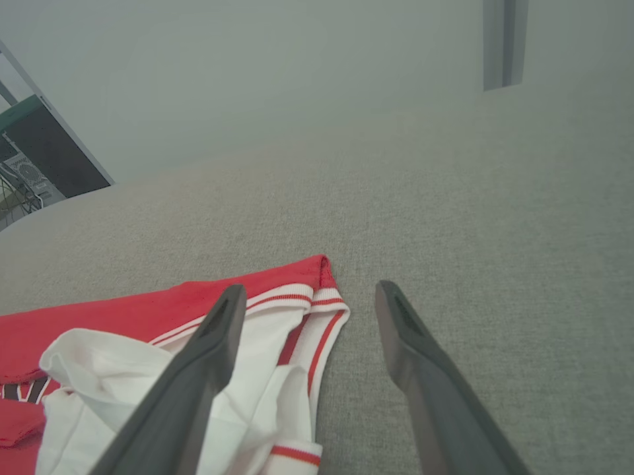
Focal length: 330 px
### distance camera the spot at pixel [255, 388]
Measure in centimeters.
About 13.7 centimeters

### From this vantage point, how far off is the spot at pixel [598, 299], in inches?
About 5.9 inches

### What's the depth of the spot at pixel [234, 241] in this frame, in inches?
About 10.4 inches

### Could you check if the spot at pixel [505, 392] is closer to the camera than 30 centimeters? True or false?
True

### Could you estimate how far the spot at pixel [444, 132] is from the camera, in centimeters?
About 30.0 centimeters

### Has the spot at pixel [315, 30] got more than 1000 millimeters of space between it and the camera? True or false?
False

